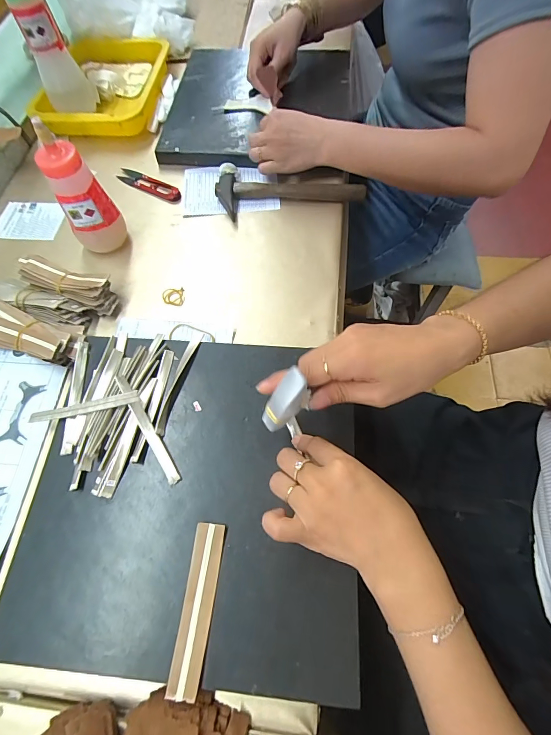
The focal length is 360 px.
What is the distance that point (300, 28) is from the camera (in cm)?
55.2

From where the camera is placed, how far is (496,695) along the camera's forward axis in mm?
220

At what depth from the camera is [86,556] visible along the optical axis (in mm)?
314

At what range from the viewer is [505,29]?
1.140ft

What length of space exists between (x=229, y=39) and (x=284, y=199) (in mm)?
494

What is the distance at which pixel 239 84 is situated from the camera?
24.10 inches

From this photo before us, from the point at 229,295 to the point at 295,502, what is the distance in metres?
0.280

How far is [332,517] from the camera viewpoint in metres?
0.262

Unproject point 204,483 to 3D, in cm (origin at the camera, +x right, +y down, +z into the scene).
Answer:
(-6.8, 11.1, 33.9)

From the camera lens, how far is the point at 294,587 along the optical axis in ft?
0.976

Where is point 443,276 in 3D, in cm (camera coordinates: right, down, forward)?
(33.9, -18.3, 72.0)

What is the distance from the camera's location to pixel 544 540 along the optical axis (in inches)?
11.99

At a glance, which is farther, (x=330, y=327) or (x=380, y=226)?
(x=380, y=226)

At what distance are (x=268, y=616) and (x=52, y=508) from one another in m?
0.219

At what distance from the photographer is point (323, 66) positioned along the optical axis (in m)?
0.650

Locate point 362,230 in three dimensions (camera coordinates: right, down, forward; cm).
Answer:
(15.1, -23.8, 62.0)

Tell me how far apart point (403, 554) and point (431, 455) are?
0.631 feet

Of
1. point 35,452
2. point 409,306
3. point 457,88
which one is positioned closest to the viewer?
point 35,452

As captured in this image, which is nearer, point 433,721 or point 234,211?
point 433,721

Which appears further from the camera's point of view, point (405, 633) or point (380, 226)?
point (380, 226)

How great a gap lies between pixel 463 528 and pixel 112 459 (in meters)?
0.349

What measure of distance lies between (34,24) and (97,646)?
30.04 inches

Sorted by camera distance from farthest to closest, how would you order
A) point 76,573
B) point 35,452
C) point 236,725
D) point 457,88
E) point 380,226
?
point 380,226 → point 457,88 → point 35,452 → point 76,573 → point 236,725
